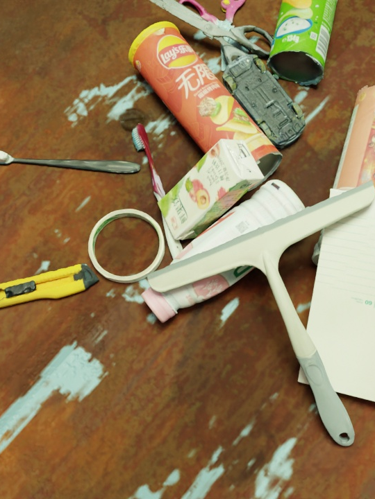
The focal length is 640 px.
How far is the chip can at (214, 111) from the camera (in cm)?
74.5
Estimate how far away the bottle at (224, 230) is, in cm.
69.5
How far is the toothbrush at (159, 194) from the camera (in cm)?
74.2
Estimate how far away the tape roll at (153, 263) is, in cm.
72.5
